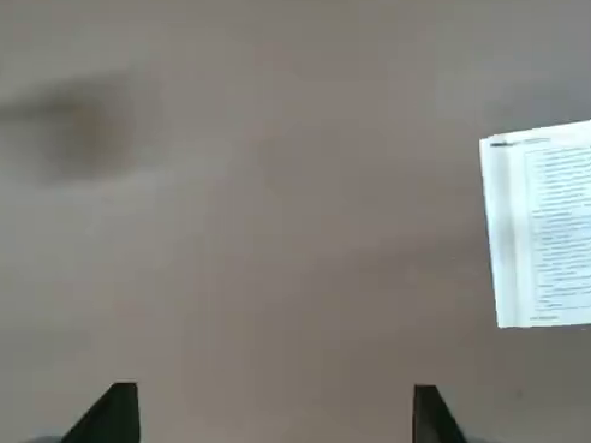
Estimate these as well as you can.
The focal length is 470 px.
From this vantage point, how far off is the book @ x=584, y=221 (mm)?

About 528 mm.

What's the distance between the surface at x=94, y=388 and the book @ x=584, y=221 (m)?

It's about 0.635 m.

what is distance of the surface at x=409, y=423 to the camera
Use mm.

Roughly 597 mm.

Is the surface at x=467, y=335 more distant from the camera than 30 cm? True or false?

True

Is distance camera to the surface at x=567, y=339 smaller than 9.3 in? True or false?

False

